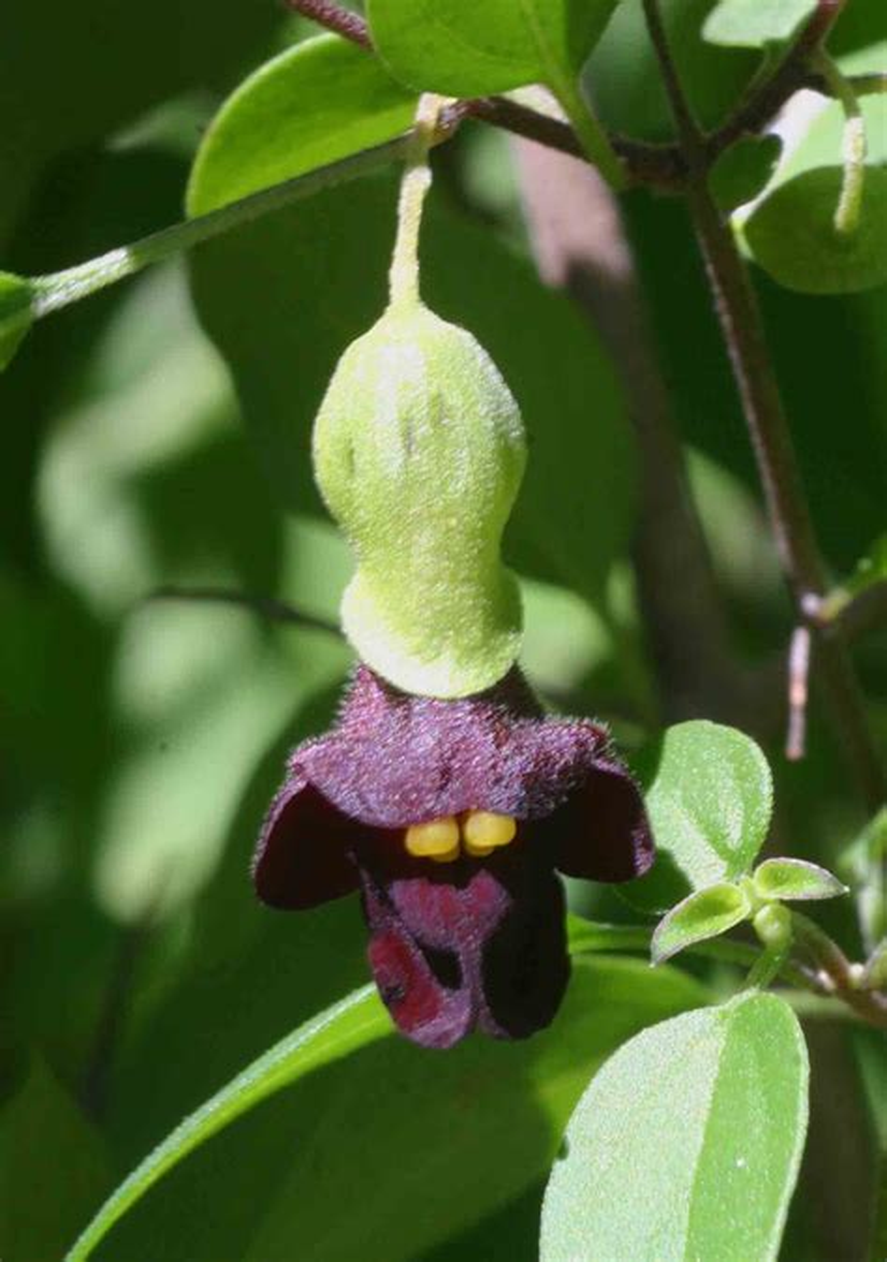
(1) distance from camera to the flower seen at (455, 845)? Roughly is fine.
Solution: 11 cm
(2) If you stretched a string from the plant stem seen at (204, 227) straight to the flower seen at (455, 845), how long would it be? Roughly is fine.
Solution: 2 cm
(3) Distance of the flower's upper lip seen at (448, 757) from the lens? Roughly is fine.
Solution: 11 cm
